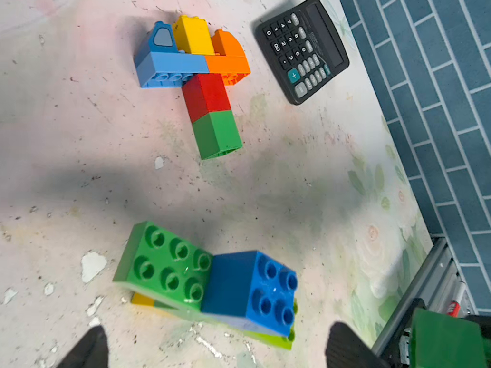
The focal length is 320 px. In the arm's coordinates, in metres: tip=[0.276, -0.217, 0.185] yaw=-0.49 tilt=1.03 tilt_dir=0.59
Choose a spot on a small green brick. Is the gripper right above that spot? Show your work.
Small green brick: pixel (217, 135)
Spot straight below the gripper: (62, 306)
Gap right in the picture ≈ 0.108 m
Gap up in the picture ≈ 0.138 m
Picture right, in the arm's axes = (cos(yaw), sin(yaw)) = (cos(-0.49), sin(-0.49)) = (0.882, -0.471)
Picture up, in the arm's axes = (-sin(yaw), cos(yaw)) = (0.471, 0.882)
Move = gap right × picture right + gap up × picture up = 0.108 × (0.882, -0.471) + 0.138 × (0.471, 0.882) = (0.160, 0.071) m
New position = tip + move = (0.276, -0.217) + (0.160, 0.071) = (0.436, -0.146) m
Length of the move = √(0.160² + 0.071²) = 0.175 m
Lined up (within 0.02 m)? 0.175 ≥ 0.02, so no
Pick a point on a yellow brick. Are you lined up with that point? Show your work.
Yellow brick: pixel (192, 33)
Spot straight below the gripper: (62, 306)
Gap right in the picture ≈ 0.072 m
Gap up in the picture ≈ 0.235 m
Picture right, in the arm's axes = (cos(yaw), sin(yaw)) = (cos(-0.49), sin(-0.49)) = (0.882, -0.471)
Picture up, in the arm's axes = (-sin(yaw), cos(yaw)) = (0.471, 0.882)
Move = gap right × picture right + gap up × picture up = 0.072 × (0.882, -0.471) + 0.235 × (0.471, 0.882) = (0.174, 0.173) m
New position = tip + move = (0.276, -0.217) + (0.174, 0.173) = (0.450, -0.044) m
Length of the move = √(0.174² + 0.173²) = 0.245 m
Lined up (within 0.02 m)? 0.245 ≥ 0.02, so no
